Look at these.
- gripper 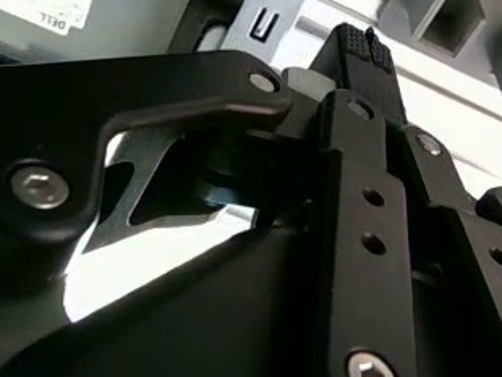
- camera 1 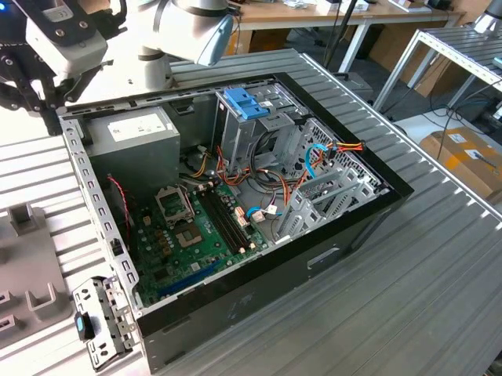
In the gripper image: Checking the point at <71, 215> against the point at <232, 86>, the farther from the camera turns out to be the point at <232, 86>.
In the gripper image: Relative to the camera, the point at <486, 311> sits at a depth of 83 mm.
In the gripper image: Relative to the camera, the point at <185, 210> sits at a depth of 111 mm.
